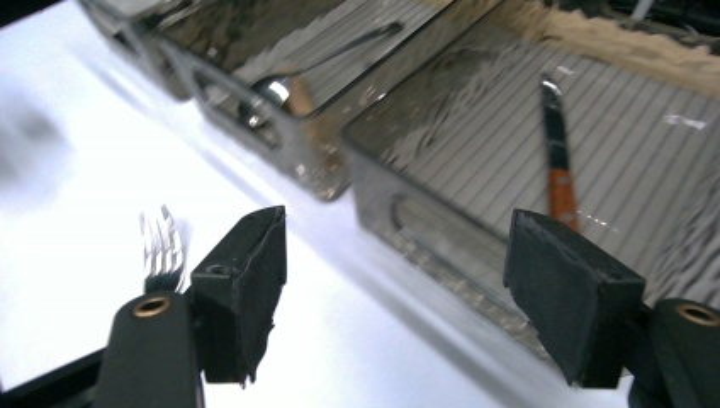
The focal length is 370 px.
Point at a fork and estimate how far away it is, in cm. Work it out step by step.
Pixel: (163, 252)
Edge pixels: (143, 250), (182, 247)
Span in pixels = √((182 − 143)² + (250 − 247)²) = 39 px
Physical span ≈ 2.7 cm
Depth = focal length × physical span / span in pixels = 370 × 2.7 / 39 = 25.6 cm
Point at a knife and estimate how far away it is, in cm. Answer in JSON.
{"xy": [562, 204], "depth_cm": 22.4}
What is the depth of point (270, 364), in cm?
19.2
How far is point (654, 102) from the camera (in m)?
0.267
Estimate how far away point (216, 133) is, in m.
0.295
